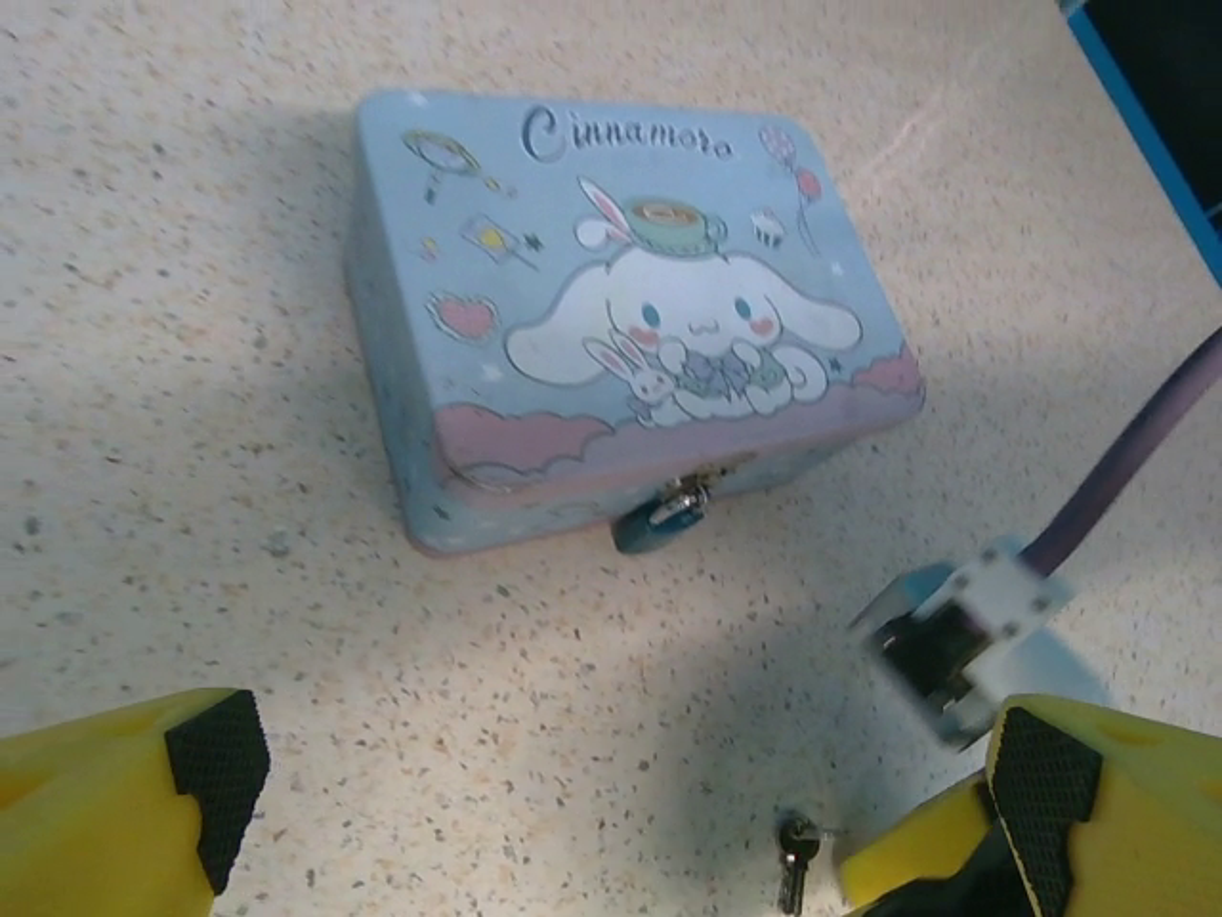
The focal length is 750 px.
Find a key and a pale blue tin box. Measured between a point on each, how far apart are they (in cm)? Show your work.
Key: at (799, 839), depth: about 25.4 cm
Pale blue tin box: at (621, 306), depth: about 22.0 cm
Offset across the image: about 18.7 cm
Depth offset = 25.4 - 22.0 = 3.4 cm
Straight-line distance = sqrt(offset across the image^2 + depth offset^2) = sqrt(18.7^2 + 3.4^2) = 19.0 cm
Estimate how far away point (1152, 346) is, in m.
0.474
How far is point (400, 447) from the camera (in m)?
0.228
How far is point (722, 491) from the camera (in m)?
0.284
